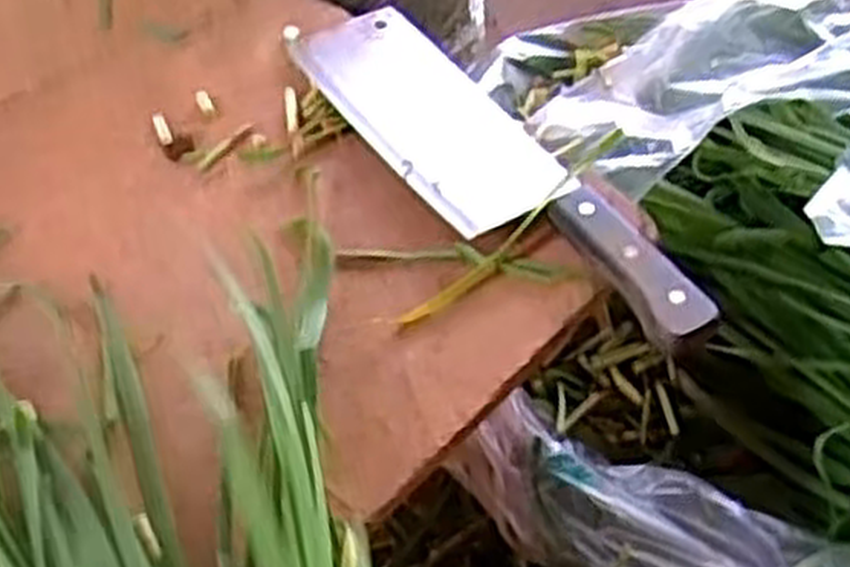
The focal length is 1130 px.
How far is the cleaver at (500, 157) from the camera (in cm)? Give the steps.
Opposite edges: (327, 30), (670, 344)
True span ≈ 22.9 cm
Span in pixels = sqrt((670 - 327)^2 + (344 - 30)^2) = 465 px
Distance from the camera = focal length * true span / span in pixels = 1130 * 22.9 / 465 = 55.6 cm
